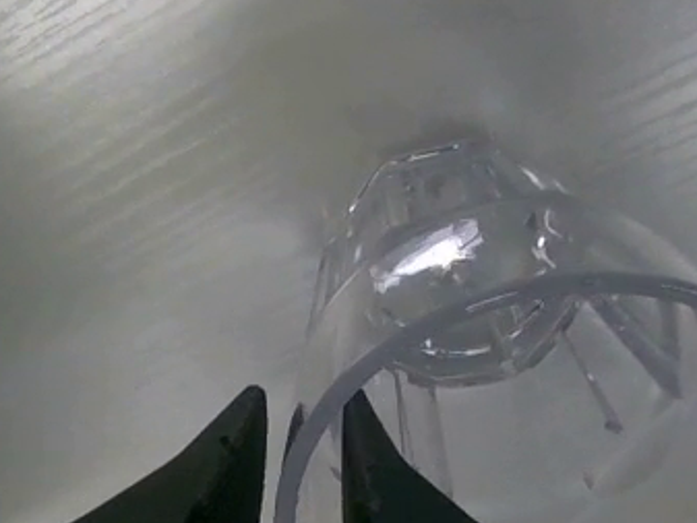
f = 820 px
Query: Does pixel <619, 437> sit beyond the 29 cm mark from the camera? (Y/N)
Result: N.
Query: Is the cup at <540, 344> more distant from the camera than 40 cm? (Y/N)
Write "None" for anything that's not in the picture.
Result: N.
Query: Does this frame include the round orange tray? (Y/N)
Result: N.
